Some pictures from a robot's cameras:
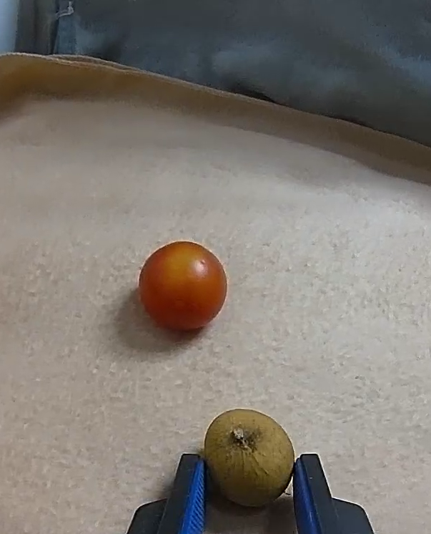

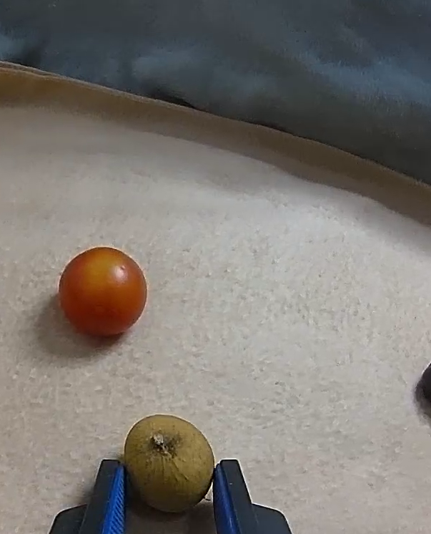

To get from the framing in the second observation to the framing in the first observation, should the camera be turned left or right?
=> left
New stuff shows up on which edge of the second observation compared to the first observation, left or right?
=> right
